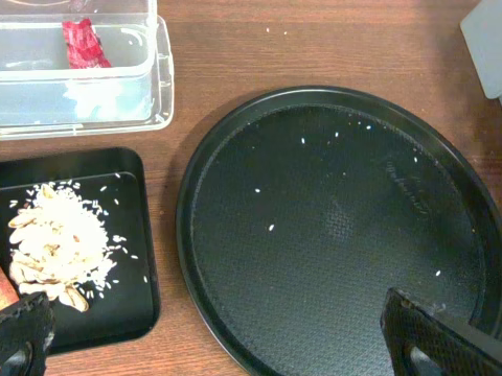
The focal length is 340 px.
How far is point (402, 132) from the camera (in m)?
0.438
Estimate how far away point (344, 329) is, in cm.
33.6
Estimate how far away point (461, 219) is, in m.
0.397
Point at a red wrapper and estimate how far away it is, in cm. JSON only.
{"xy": [84, 51], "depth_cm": 42.0}
